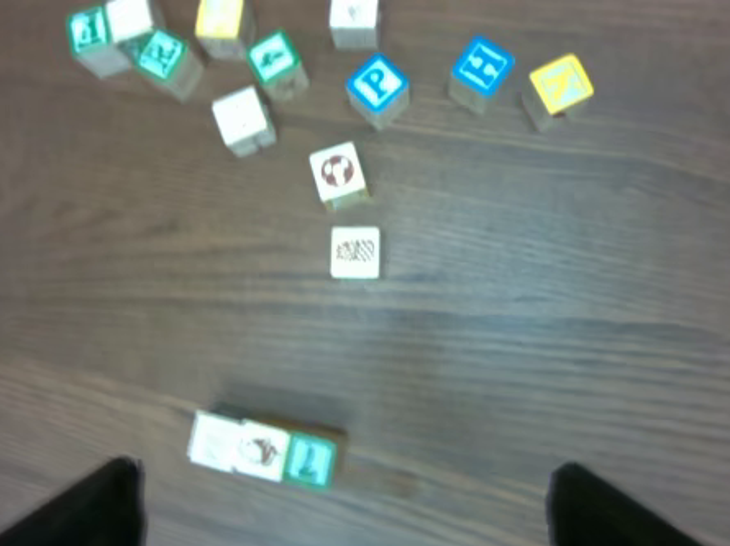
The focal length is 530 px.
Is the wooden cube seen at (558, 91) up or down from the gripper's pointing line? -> Up.
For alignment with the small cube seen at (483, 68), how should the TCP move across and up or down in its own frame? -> 75 millimetres to the right and 62 millimetres up.
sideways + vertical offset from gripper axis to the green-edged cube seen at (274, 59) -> 58 millimetres to the left and 66 millimetres up.
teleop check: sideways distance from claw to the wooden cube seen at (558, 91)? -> 120 millimetres to the right.
